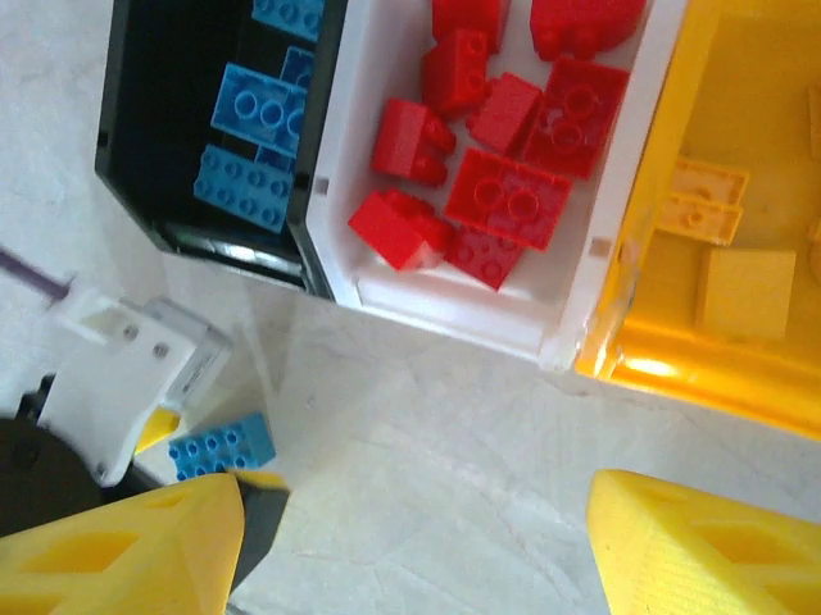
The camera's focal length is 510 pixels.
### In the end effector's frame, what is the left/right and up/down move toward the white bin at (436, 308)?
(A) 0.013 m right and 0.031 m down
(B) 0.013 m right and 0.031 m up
(A) 0.013 m right and 0.031 m down

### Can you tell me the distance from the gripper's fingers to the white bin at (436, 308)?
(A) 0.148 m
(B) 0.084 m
(A) 0.148 m

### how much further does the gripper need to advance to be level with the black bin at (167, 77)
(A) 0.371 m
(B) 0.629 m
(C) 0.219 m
(C) 0.219 m

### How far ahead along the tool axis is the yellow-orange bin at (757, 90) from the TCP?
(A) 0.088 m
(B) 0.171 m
(B) 0.171 m

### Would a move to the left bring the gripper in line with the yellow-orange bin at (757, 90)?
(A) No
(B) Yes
(A) No

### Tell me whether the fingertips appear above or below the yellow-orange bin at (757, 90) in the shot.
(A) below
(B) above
(A) below

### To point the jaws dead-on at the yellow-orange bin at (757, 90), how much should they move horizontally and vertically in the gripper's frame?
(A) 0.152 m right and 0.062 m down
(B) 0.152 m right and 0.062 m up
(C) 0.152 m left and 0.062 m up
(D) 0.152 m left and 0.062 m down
(B) 0.152 m right and 0.062 m up

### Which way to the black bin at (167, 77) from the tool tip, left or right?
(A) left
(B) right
(A) left

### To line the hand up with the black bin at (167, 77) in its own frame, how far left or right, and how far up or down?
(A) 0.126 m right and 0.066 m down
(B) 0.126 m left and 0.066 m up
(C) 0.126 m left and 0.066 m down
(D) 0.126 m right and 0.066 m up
(B) 0.126 m left and 0.066 m up

